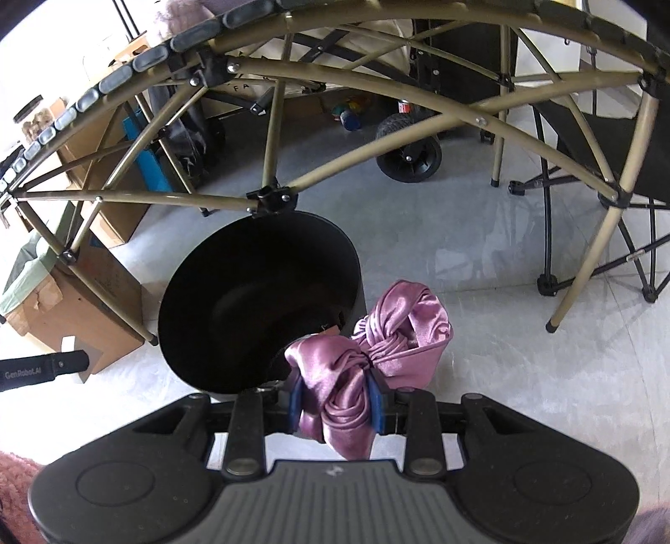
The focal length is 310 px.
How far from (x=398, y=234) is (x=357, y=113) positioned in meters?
0.65

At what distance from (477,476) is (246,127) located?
1.45m

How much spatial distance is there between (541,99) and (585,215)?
650mm

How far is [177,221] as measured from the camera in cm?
88.9

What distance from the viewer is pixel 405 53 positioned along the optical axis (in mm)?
525

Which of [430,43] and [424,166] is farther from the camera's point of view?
[424,166]

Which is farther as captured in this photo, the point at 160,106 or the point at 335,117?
the point at 335,117

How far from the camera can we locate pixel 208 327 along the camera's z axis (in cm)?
38.3

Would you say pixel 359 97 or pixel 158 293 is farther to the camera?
pixel 359 97

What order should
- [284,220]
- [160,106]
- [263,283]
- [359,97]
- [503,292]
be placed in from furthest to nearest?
[359,97]
[160,106]
[503,292]
[263,283]
[284,220]

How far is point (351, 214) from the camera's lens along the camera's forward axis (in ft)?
2.40

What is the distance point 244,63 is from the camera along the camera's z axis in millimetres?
173

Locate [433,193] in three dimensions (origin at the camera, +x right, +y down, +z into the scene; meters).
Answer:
(0.244, -0.273, 0.726)

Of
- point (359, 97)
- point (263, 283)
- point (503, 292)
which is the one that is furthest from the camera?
point (359, 97)

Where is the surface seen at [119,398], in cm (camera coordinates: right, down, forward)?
(-50.3, 22.4, 57.0)

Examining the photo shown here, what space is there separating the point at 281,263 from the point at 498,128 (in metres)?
0.31

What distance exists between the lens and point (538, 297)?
51.9 centimetres

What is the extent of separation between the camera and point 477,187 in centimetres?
71.6

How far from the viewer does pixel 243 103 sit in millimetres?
654

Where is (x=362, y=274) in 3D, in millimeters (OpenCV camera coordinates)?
(54, -56, 627)

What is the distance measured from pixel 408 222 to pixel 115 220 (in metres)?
0.93

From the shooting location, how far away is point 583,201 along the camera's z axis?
0.64 meters

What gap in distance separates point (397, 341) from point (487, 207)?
2.165ft
